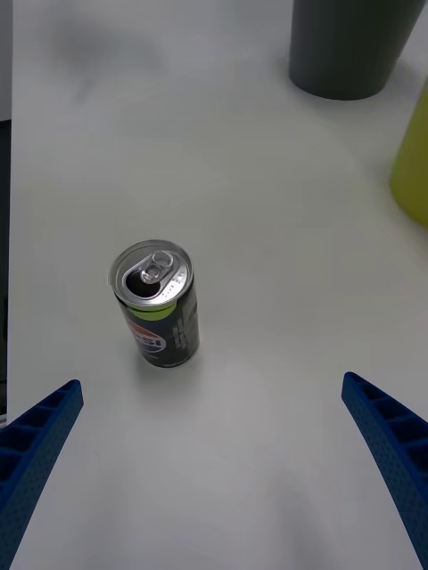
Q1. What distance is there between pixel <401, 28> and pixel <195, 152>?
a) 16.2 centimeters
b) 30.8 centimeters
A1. b) 30.8 centimeters

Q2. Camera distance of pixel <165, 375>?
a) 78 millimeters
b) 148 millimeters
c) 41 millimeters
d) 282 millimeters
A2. d) 282 millimeters

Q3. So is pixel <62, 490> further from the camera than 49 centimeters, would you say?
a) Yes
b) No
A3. b) No

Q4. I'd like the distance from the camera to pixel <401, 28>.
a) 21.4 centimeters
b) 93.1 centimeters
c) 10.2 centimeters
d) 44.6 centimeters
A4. d) 44.6 centimeters

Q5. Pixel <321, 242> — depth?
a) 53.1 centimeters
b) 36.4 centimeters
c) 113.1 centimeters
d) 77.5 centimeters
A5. b) 36.4 centimeters

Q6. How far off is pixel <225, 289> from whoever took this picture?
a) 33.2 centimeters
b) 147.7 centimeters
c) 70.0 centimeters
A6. a) 33.2 centimeters

